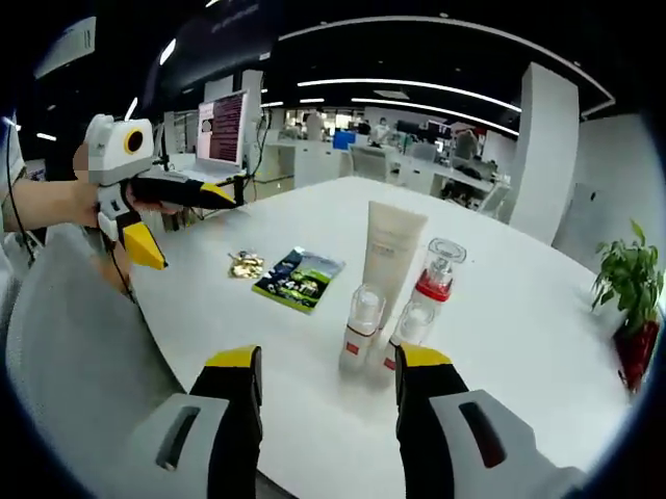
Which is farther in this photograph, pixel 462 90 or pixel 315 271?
pixel 462 90

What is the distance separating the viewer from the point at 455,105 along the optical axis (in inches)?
168.35

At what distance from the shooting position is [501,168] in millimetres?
4238

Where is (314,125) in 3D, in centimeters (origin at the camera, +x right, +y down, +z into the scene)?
(-29.6, -260.5, 405.6)

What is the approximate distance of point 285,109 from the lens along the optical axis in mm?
4938

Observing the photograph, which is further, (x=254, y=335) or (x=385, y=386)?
(x=254, y=335)

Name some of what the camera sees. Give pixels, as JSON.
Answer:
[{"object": "tight cluster mid-tabletop", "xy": [540, 342]}]

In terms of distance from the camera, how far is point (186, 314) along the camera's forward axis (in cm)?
29.2

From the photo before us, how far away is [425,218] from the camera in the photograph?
0.195m

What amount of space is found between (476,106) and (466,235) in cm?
596.4

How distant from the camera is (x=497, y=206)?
146.8 cm

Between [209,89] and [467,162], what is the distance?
5.316 metres

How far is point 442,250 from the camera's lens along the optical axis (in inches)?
7.48

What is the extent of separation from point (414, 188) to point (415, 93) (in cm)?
423.4

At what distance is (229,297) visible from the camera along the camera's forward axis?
33.9cm

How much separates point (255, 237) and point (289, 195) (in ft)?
1.129

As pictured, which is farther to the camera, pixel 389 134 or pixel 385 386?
pixel 389 134

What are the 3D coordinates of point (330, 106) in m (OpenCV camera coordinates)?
(0.037, -3.975, 5.157)
